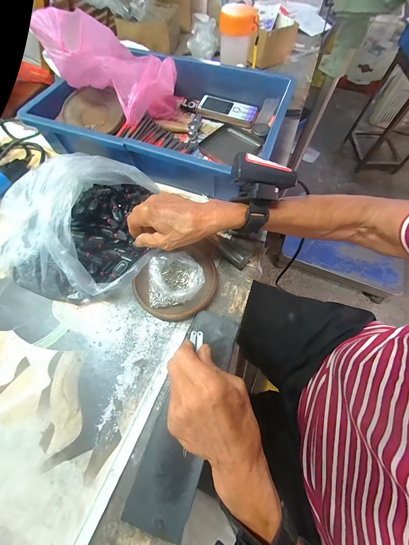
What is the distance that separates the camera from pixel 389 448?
19.5 cm

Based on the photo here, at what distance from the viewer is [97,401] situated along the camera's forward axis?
0.257 meters

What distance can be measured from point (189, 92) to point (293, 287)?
821 millimetres

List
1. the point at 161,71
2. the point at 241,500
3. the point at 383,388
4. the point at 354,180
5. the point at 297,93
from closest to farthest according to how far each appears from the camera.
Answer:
the point at 241,500, the point at 383,388, the point at 161,71, the point at 297,93, the point at 354,180

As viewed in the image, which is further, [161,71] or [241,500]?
[161,71]

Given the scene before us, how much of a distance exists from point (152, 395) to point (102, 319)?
0.121 metres

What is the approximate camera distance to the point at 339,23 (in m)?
0.452

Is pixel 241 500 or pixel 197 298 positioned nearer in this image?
pixel 241 500

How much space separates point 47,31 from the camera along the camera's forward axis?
1.035ft

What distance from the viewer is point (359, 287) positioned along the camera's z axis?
36.51 inches

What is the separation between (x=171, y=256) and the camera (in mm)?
305

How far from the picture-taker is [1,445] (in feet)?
0.787

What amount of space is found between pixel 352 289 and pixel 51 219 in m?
1.131

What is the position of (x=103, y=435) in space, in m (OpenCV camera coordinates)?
(-0.112, 0.180, 0.243)

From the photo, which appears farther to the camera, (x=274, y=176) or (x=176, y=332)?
(x=176, y=332)

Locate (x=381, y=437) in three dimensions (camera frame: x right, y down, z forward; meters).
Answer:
(0.165, 0.154, 0.205)

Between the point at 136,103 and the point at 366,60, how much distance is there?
2.041 meters

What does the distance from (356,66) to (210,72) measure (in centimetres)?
186.0

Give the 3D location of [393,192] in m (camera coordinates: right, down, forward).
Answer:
(1.010, -0.428, 1.176)

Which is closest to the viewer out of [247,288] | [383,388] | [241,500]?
[241,500]

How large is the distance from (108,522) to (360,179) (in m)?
1.706

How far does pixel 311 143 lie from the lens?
4.997 feet

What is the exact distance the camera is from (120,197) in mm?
343
